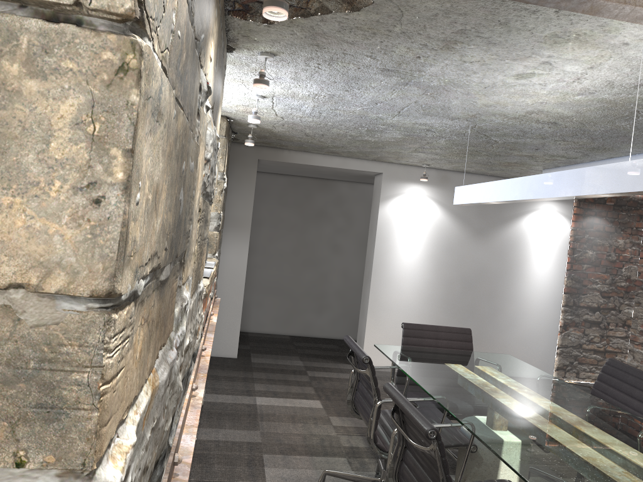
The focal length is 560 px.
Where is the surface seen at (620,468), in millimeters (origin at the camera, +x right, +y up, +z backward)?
(979, -745, -1823)

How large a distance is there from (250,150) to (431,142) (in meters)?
1.98

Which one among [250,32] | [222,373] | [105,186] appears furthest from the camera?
[222,373]

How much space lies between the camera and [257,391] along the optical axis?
15.0 ft

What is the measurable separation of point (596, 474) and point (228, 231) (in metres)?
4.28

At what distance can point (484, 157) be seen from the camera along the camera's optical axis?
4.81 metres

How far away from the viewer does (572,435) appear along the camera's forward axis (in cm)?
211

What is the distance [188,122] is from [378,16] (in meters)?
1.18

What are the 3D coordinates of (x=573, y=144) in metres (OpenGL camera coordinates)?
(1.73, 0.66, -3.83)

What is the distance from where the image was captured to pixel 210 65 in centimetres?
154

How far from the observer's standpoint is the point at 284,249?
7.01 meters

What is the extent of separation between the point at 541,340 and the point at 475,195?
357 cm

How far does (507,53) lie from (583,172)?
56cm

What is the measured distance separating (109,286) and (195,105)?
2.55ft

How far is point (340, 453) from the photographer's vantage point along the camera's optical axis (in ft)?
11.4

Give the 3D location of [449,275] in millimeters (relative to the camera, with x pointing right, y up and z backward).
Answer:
(1367, -371, -5927)

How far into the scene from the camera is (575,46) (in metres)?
2.04

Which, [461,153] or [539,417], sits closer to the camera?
[539,417]

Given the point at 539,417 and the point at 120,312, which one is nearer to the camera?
the point at 120,312

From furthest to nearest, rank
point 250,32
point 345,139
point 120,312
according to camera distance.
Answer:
1. point 345,139
2. point 250,32
3. point 120,312

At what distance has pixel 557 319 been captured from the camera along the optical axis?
6136mm

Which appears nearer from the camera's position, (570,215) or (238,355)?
(238,355)

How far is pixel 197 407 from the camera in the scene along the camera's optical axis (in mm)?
1738
